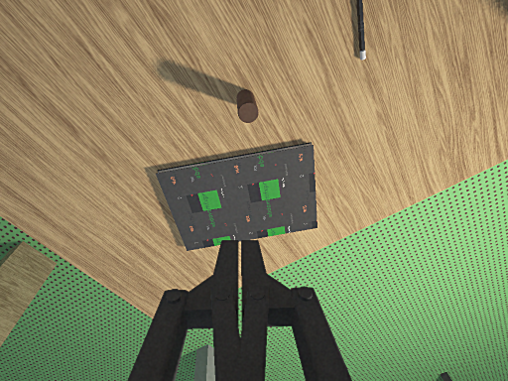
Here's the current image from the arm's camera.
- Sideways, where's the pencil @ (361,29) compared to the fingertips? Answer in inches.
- 5.7 in to the right, roughly.
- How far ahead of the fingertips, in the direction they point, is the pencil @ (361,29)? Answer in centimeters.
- Around 28.9 cm forward.
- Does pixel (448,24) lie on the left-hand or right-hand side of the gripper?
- From what I can see, right.
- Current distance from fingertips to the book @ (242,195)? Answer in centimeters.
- roughly 32.1 cm
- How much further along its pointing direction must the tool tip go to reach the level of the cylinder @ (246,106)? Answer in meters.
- Estimated 0.228 m.
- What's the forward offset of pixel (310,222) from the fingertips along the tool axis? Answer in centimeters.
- About 28.3 cm, forward only.
